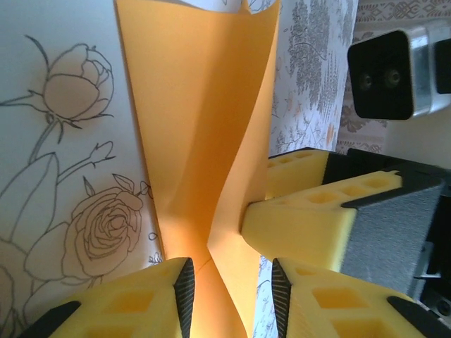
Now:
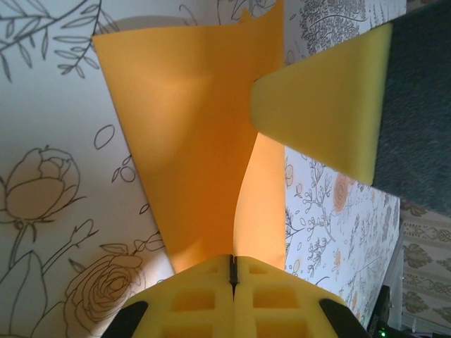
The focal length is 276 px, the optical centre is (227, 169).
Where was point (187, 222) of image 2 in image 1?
[186, 180]
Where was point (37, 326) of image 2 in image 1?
[38, 242]
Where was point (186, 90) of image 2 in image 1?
[211, 51]
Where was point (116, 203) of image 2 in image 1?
[135, 135]
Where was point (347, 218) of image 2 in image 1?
hidden
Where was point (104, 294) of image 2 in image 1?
[104, 230]
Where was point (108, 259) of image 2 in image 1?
[115, 191]
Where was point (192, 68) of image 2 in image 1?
[219, 33]
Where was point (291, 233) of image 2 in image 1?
hidden
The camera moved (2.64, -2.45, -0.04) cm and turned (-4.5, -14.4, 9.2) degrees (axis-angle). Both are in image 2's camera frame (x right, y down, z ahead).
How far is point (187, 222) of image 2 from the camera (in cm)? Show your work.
In image 1: (186, 180)
Lens distortion: small
Without the rotation = (186, 180) rotated by (4.5, 14.4, -9.2) degrees = (256, 159)
Disparity in x = 256 - 187 = 69 px
Pixels from centre = 256 - 227 = 29 px
Depth = (focal length * move right - pixels from centre * move ahead) / disparity = (276 * 2.64 - 29 * (-0.04)) / 69 = (728.64 - (-1.16)) / 69 = 729.8 / 69 = 10.6 cm
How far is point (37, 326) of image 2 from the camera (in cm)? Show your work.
In image 1: (38, 242)
Lens distortion: small
Without the rotation = (38, 242) rotated by (4.5, 14.4, -9.2) degrees = (139, 232)
Disparity in x = 139 - 37 = 102 px
Pixels from centre = 139 - 227 = -88 px
Depth = (focal length * move right - pixels from centre * move ahead) / disparity = (276 * 2.64 - (-88) * (-0.04)) / 102 = (728.64 - 3.52) / 102 = 725.12 / 102 = 7.1 cm
